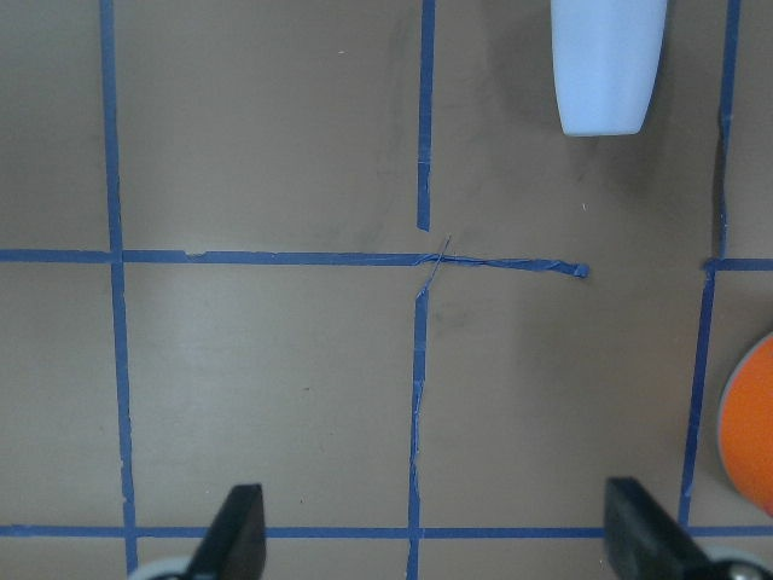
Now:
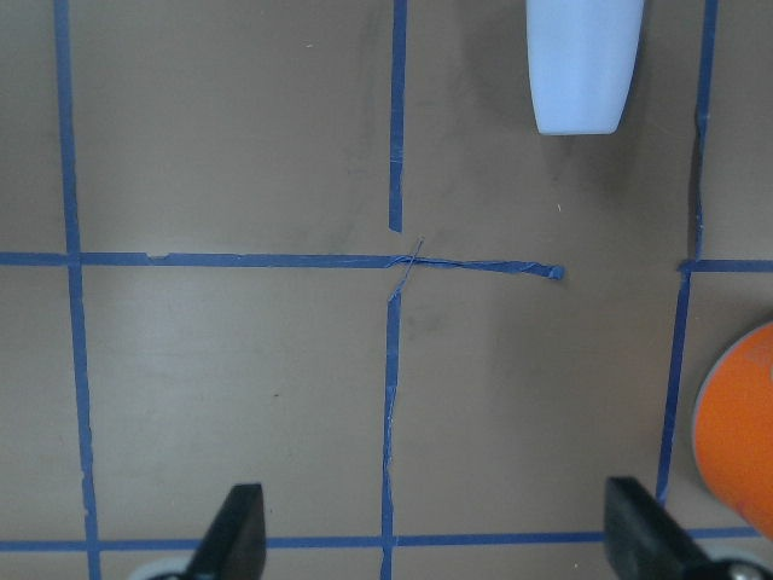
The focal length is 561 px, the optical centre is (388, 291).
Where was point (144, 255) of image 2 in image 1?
[182, 253]
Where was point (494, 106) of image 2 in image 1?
[520, 109]
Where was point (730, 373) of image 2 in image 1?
[755, 371]
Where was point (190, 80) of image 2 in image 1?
[227, 86]
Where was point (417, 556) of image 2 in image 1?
[443, 549]
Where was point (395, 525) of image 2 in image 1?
[422, 517]
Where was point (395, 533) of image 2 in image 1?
[422, 525]
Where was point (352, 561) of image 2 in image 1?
[379, 552]
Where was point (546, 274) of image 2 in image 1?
[571, 272]
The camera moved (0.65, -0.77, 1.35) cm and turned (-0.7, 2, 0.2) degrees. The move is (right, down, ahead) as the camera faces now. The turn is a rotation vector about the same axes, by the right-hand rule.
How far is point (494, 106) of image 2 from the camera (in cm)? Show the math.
In image 1: (520, 109)
Lens distortion: small
With the camera's turn undone = (520, 109) rotated by (0.7, -2, -0.2) degrees = (499, 102)
Disparity in x = 499 - 494 = 5 px, too small to triangulate
Depth ≈ 42.4 cm
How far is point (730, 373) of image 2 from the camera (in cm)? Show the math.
In image 1: (755, 371)
Lens distortion: small
With the camera's turn undone = (755, 371) rotated by (0.7, -2, -0.2) degrees = (727, 361)
Disparity in y = 361 - 373 = -12 px
Pixels from centre = 361 - 291 = 70 px
Depth = (focal length * move down - pixels from centre * move ahead) / disparity = (561 * (-0.77) - 70 * 1.35) / (-12) = (-431.97 - 94.5) / (-12) = -526.47 / (-12) = 43.9 cm
